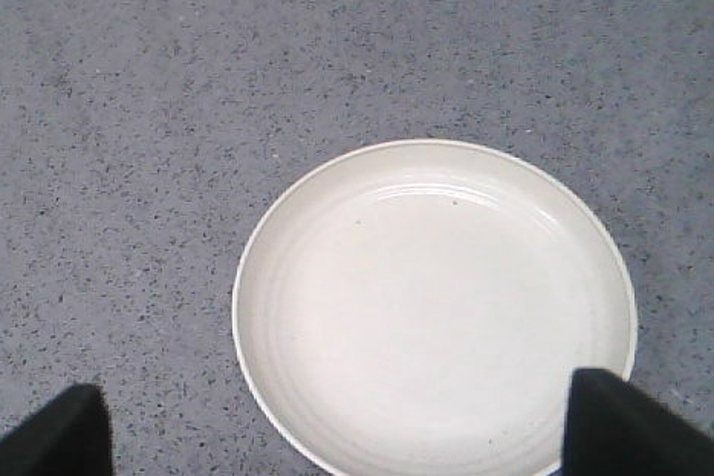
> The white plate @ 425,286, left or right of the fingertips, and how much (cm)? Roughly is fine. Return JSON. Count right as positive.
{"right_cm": 5}
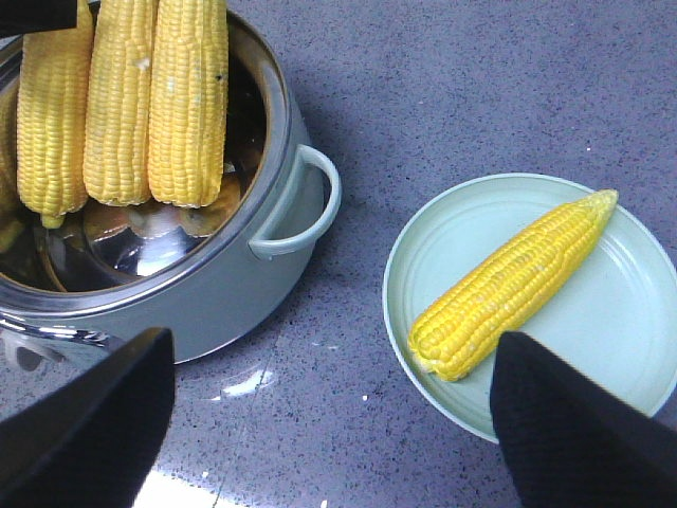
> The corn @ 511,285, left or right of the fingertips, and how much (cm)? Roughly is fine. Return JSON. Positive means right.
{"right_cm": 11}
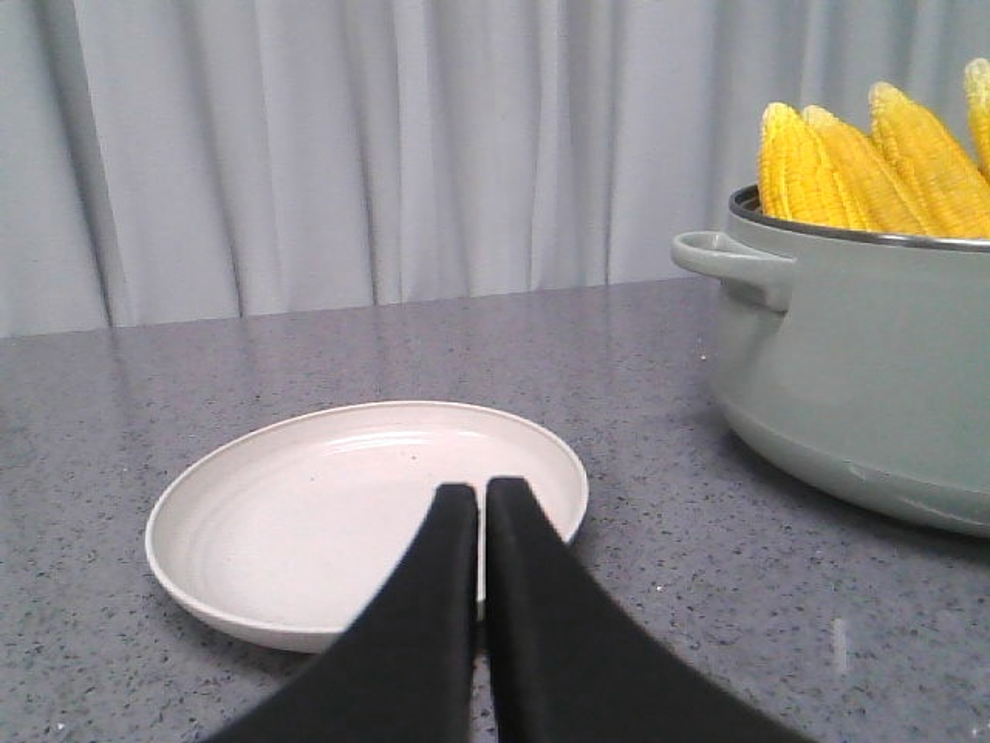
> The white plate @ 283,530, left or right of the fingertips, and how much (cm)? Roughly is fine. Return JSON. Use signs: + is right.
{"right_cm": -9}
